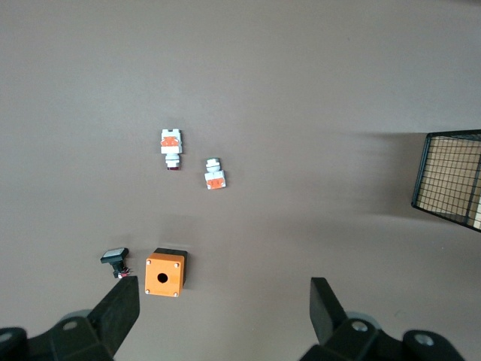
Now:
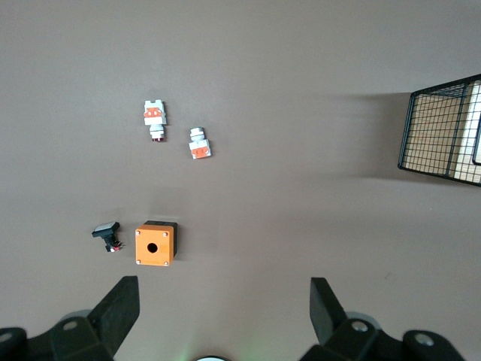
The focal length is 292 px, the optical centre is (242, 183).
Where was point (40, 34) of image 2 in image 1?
[61, 58]
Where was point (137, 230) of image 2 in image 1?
[148, 259]
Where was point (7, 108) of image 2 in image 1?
[22, 129]
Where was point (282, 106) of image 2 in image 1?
[300, 140]
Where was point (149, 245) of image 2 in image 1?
[160, 275]
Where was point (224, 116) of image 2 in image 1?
[240, 148]
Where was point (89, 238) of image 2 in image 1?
[97, 263]
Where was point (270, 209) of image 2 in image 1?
[282, 242]
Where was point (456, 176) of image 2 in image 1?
[476, 225]
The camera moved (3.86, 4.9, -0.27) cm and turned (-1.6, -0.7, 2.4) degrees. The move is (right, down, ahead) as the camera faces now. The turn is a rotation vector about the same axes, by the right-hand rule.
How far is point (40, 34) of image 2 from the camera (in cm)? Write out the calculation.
Match in image 1: (61, 58)
Lens distortion: small
Without the rotation = (61, 58) rotated by (1.6, 0.7, -2.4) degrees = (59, 57)
Shift in y = 57 − 34 = 23 px
Pixels from centre = 57 − 183 = -126 px
Depth = (focal length × move down − pixels from centre × move ahead) ÷ shift = (292 × 4.9 − (-126) × (-0.27)) ÷ 23 = (1430.8 − 34.02) ÷ 23 = 1396.78 ÷ 23 = 60.7 cm
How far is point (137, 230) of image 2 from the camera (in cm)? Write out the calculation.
Match in image 1: (148, 259)
Lens distortion: small
Without the rotation = (148, 259) rotated by (1.6, 0.7, -2.4) degrees = (156, 254)
Shift in y = 254 − 230 = 24 px
Pixels from centre = 254 − 183 = 71 px
Depth = (focal length × move down − pixels from centre × move ahead) ÷ shift = (292 × 4.9 − 71 × (-0.27)) ÷ 24 = (1430.8 − (-19.17)) ÷ 24 = 1449.97 ÷ 24 = 60.4 cm
